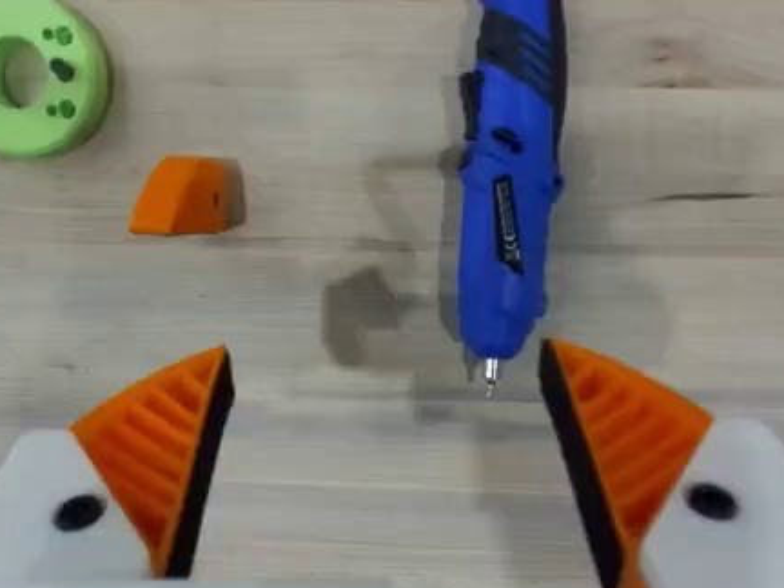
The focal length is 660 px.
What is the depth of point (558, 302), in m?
0.384
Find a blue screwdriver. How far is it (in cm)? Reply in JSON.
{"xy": [516, 82], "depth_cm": 33.0}
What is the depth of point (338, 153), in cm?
37.7
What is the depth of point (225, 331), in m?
0.398
